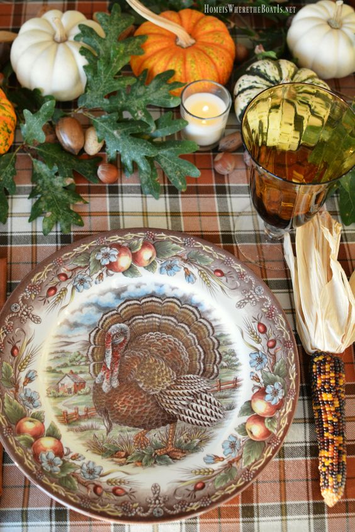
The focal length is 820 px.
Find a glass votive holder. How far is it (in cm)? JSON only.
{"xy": [204, 112], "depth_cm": 86.4}
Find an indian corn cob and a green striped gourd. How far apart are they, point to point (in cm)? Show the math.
Indian corn cob: pixel (329, 423), depth: about 73.9 cm
Green striped gourd: pixel (268, 79), depth: about 86.6 cm
Gap in the image plane: about 34.1 cm
Depth gap = 86.6 - 73.9 = 12.7 cm
Distance = sqrt(gap in the image plane^2 + depth gap^2) = sqrt(34.1^2 + 12.7^2) = 36.4 cm
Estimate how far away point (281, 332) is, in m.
0.757
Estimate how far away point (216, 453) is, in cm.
72.6
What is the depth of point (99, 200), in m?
0.853
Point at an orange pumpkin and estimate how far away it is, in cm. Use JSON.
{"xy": [186, 49], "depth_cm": 89.5}
